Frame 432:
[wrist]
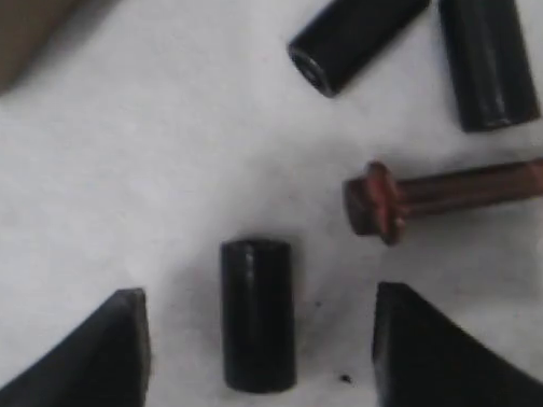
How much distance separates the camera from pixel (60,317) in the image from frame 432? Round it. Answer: Approx. 14 cm
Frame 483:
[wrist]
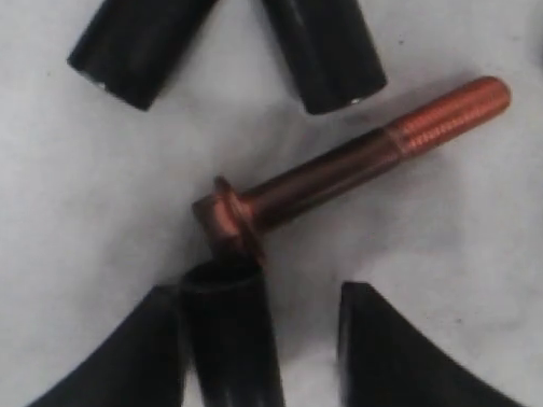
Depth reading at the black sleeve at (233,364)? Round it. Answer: Approx. 10 cm
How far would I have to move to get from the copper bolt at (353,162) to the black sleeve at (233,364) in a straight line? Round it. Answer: Approx. 5 cm
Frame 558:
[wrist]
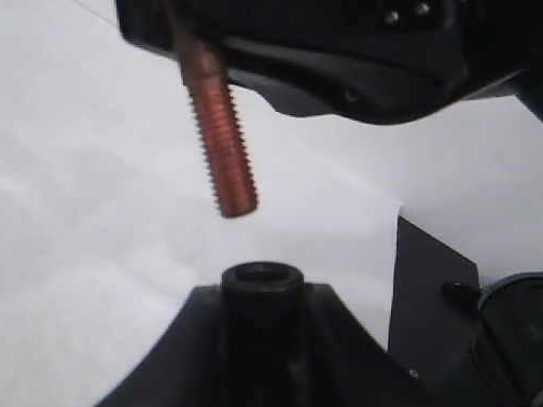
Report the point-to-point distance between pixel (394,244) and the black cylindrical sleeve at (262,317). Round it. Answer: Approx. 58 cm
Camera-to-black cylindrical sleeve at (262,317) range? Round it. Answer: Approx. 10 cm
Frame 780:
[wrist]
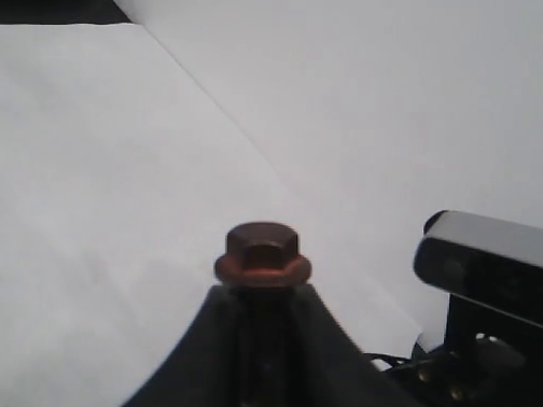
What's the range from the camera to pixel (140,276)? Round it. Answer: Approx. 48 cm
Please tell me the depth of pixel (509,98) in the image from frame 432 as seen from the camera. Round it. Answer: Approx. 14 cm
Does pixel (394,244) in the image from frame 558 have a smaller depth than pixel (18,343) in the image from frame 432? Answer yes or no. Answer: No
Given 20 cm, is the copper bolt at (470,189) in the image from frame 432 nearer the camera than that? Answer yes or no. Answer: Yes
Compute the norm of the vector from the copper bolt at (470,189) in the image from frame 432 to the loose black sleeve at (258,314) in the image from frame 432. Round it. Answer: Approx. 6 cm
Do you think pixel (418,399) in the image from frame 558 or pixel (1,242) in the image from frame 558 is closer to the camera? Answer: Pixel (418,399) in the image from frame 558
